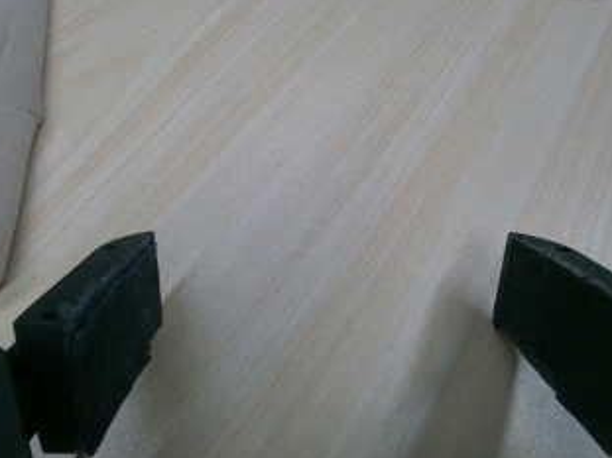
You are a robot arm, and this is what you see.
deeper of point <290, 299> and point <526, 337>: Point <290, 299>.
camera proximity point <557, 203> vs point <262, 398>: Point <262, 398>.
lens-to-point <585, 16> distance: 16.2 centimeters.
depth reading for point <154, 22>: 15.4 centimeters.
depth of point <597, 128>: 13.7 centimeters.
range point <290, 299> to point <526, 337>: 5.3 centimeters.
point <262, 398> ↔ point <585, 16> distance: 17.7 centimeters.
